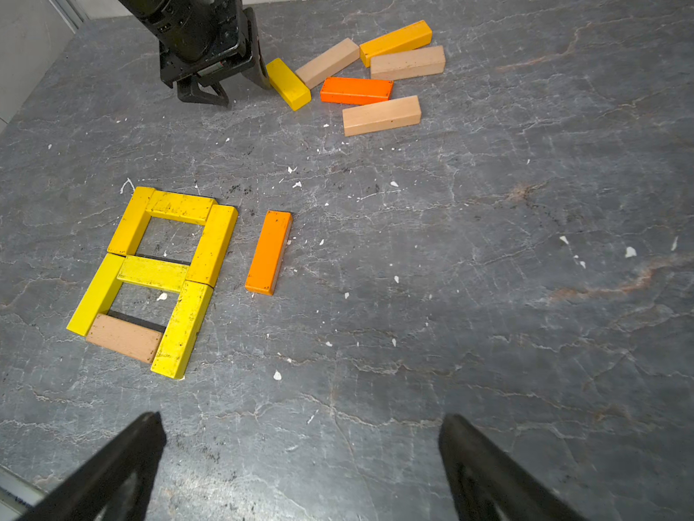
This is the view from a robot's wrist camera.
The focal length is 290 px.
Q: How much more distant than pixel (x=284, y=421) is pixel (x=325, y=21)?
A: Something like 8.4 in.
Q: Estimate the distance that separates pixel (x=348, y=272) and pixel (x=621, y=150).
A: Straight line: 11.5 in.
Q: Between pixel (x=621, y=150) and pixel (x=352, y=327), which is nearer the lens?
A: Pixel (x=352, y=327) is closest.
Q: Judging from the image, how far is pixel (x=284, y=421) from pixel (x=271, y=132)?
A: Just about 12.8 in.
